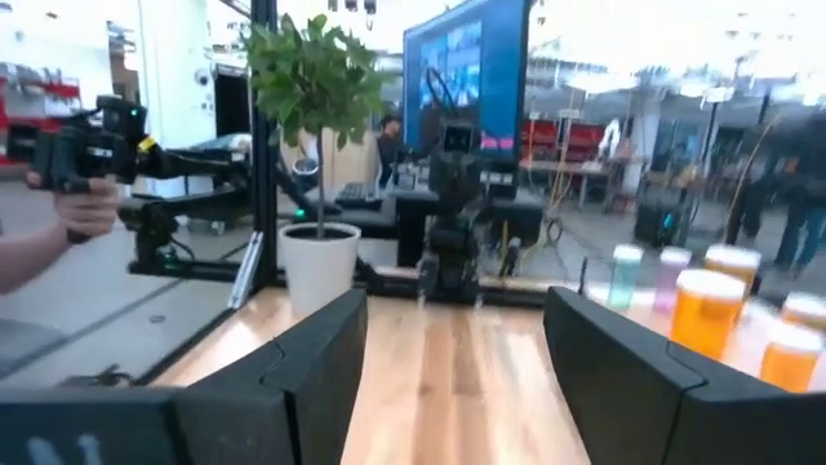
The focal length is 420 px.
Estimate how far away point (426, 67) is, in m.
1.365
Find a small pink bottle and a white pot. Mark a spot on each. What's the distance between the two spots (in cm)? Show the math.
Small pink bottle: at (675, 257), depth ≈ 43.3 cm
White pot: at (319, 260), depth ≈ 65.4 cm
Difference in the image plane ≈ 42.2 cm
Depth difference = 65.4 − 43.3 = 22.1 cm
Distance = √(difference in the image plane² + depth difference²) = √(42.2² + 22.1²) = 47.6 cm
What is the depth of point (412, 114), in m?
1.465
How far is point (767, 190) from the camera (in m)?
3.991
